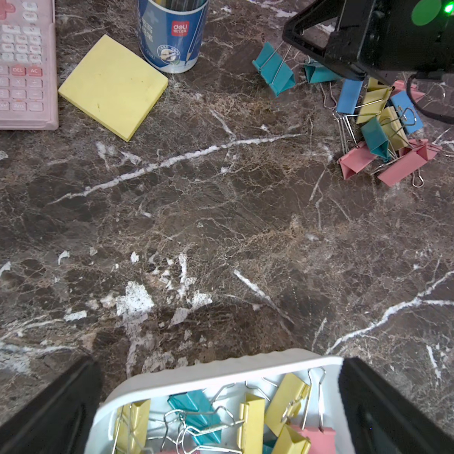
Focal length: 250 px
claw alignment to the loose clips (inches): right by 7.5, then up by 1.9
lateral correction for the calculator: left
tool tip to the loose clips along axis (inches): 10.0
tool tip to the calculator along axis (inches): 7.9
Own-frame vertical fingertip shift toward the calculator: up
